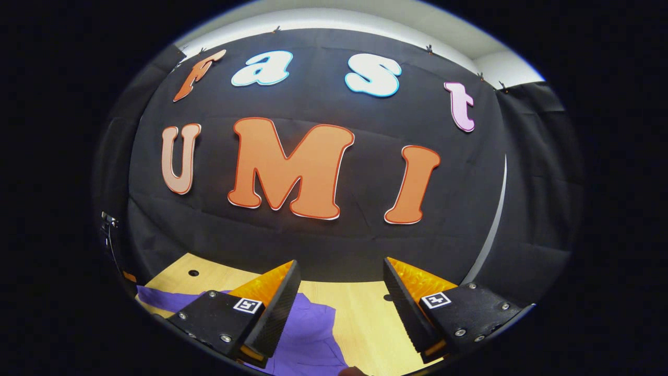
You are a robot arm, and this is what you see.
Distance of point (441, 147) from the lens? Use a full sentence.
Relative to the camera, point (441, 147) sits at a depth of 48.3 centimeters.

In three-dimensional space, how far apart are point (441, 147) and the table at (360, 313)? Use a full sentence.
The real-world distance between point (441, 147) and the table at (360, 313) is approximately 73.6 centimeters.

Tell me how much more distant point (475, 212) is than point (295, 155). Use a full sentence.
Seen from the camera, point (475, 212) lies further off than point (295, 155) by about 13.8 centimeters.

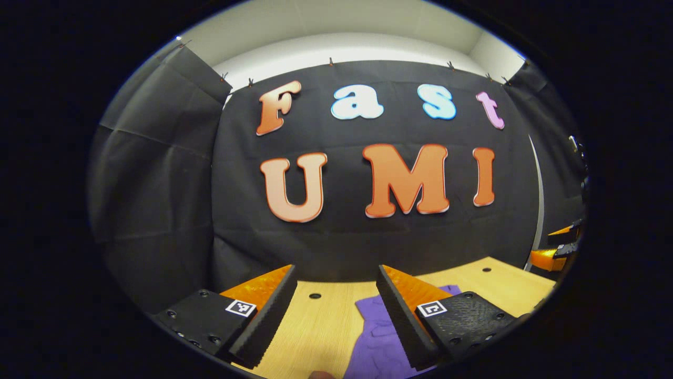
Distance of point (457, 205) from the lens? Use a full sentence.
Relative to the camera, point (457, 205) sits at a depth of 60.0 centimeters.

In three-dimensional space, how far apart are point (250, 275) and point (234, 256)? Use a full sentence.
The real-world distance between point (250, 275) and point (234, 256) is approximately 15.3 centimeters.

